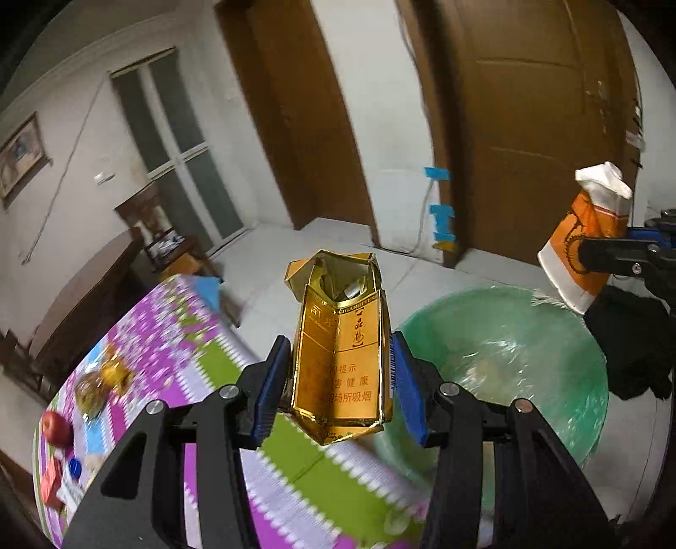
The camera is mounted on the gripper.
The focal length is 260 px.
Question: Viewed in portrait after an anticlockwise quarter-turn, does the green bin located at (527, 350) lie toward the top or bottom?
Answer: top

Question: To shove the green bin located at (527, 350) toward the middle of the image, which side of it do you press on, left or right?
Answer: right

